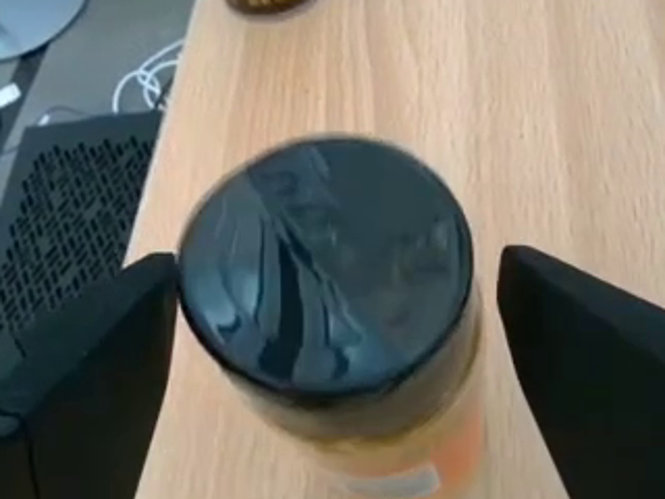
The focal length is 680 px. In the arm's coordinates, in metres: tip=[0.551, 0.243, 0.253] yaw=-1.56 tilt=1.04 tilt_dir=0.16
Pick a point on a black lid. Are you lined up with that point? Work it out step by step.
Black lid: at (325, 250)
Spot straight below the gripper: (348, 280)
Gap right in the image ≈ -0.001 m
Gap up in the image ≈ -0.003 m
Image right, in the arm's axes = (cos(yaw), sin(yaw)) = (cos(-1.56), sin(-1.56)) = (0.011, -1.000)
Image up, in the arm's axes = (-sin(yaw), cos(yaw)) = (1.000, 0.011)
Move = gap right × image right + gap up × image up = -0.001 × (0.011, -1.000) + (-0.003) × (1.000, 0.011) = (-0.003, 0.001) m
New position = tip + move = (0.551, 0.243) + (-0.003, 0.001) = (0.548, 0.244) m
Length of the move = √((-0.003)² + 0.001²) = 0.003 m
Lined up (within 0.02 m)? 0.003 < 0.02, so yes
